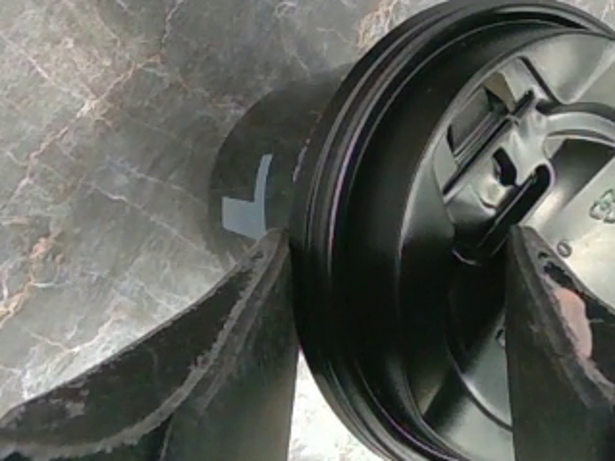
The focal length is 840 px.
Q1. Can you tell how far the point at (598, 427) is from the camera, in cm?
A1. 7 cm

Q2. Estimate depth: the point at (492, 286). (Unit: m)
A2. 0.14 m

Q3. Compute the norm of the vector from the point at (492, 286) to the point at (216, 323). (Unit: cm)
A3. 5 cm

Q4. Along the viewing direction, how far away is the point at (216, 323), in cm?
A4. 10 cm

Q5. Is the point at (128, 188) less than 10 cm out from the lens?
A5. nope

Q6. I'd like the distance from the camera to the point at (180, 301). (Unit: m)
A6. 0.22 m

